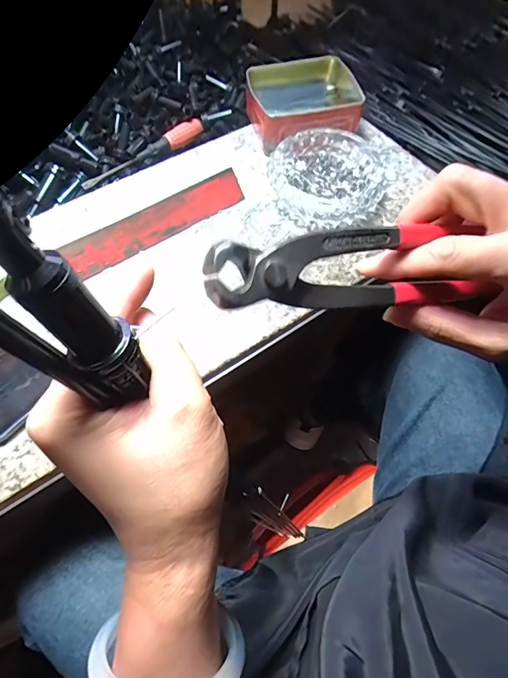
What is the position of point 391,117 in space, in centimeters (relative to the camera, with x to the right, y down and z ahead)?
(17.5, -28.2, 49.6)

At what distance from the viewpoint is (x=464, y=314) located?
194 mm

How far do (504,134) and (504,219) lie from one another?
403 mm

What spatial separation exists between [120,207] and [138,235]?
65 mm

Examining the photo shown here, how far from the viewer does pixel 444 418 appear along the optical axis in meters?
0.466

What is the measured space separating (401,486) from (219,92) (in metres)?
0.535

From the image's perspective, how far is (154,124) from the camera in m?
0.463

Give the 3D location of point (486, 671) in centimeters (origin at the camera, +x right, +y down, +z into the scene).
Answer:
(10.5, 14.9, 17.5)

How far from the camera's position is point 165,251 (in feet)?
1.300

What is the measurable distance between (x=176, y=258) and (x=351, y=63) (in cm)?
44.1

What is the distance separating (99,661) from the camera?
17.3 cm

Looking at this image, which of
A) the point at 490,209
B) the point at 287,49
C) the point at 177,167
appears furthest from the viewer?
the point at 287,49

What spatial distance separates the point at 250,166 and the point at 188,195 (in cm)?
9.7

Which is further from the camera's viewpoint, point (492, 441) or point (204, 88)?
point (204, 88)

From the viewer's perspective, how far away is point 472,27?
1.786 feet

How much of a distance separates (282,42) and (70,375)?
658 mm

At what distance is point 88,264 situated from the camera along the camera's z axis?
14.80 inches

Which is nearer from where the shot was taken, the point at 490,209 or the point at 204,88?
the point at 490,209

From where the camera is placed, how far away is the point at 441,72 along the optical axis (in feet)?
1.706

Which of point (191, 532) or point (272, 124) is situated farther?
point (272, 124)

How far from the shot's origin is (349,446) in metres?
1.073

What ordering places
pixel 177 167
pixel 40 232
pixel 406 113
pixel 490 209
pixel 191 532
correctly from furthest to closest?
1. pixel 406 113
2. pixel 177 167
3. pixel 40 232
4. pixel 490 209
5. pixel 191 532

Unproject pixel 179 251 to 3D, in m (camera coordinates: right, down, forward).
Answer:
(-0.076, -0.090, 0.399)
